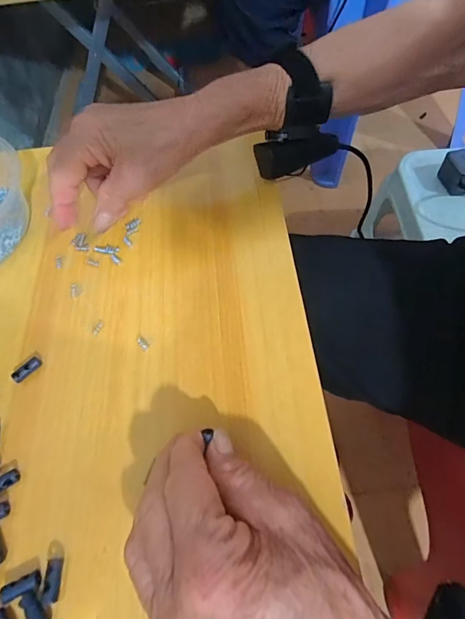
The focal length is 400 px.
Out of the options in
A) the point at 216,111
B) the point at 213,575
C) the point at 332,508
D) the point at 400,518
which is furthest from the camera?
the point at 400,518

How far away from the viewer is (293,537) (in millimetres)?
183

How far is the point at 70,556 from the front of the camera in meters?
0.23

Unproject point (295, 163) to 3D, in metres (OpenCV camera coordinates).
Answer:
(0.055, -0.129, 0.324)

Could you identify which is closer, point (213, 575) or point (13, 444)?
point (213, 575)

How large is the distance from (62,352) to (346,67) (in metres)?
0.28

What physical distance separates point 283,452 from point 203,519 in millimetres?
82

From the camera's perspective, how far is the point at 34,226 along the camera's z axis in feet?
1.09

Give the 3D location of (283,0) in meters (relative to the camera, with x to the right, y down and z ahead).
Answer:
(0.085, -0.520, 0.589)

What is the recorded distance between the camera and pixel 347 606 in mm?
170

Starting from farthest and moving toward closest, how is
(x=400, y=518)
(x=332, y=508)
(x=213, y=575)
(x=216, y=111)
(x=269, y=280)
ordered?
(x=400, y=518) > (x=269, y=280) > (x=216, y=111) > (x=332, y=508) > (x=213, y=575)

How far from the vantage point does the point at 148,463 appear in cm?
24.9

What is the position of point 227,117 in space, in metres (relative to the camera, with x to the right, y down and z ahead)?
(-0.003, -0.136, 0.259)

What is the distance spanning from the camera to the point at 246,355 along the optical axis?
273 millimetres

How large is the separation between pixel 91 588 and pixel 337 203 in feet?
2.80

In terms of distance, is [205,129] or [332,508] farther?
[205,129]

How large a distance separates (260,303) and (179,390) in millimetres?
81

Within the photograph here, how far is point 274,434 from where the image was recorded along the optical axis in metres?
0.25

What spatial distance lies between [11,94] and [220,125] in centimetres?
97.2

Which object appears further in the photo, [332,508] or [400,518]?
[400,518]

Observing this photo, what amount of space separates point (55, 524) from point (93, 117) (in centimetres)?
24.4

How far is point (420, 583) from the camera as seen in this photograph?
0.57m

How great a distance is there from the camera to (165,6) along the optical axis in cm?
89.4
